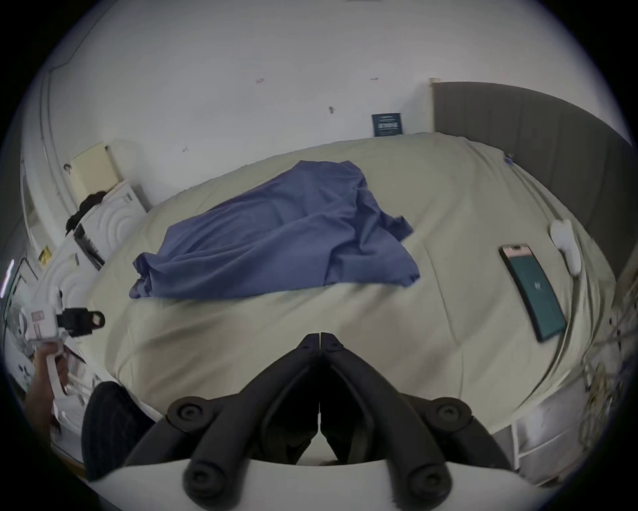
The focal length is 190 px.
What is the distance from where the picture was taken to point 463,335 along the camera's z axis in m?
0.15

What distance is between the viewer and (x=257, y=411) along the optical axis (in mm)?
45

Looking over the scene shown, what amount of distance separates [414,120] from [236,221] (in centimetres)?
113.7

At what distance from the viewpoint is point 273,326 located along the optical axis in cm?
21.7

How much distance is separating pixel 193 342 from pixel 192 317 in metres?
0.05

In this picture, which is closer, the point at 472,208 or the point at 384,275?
the point at 384,275

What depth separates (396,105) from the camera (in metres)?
0.80

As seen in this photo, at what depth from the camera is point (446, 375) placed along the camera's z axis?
132 mm

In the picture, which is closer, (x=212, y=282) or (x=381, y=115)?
(x=212, y=282)

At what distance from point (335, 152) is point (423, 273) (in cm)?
64.7

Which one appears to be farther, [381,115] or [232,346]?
[381,115]

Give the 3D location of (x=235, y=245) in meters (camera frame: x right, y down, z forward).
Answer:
(-0.157, -0.019, 0.332)

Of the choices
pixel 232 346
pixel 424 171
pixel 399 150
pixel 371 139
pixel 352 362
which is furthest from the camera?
pixel 371 139

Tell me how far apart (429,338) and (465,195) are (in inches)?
12.62

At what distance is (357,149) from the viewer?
652mm

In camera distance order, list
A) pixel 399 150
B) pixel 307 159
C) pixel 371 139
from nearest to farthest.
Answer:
pixel 399 150 → pixel 307 159 → pixel 371 139

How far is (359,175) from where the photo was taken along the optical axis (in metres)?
0.41

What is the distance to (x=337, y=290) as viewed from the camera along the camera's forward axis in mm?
235

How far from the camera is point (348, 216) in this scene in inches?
10.58

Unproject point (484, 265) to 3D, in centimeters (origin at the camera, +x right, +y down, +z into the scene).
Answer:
(23.4, 1.4, 20.0)

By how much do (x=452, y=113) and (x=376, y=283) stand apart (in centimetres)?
94.2

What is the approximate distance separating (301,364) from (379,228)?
0.740ft

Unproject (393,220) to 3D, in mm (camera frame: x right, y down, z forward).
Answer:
(115, -55, 273)
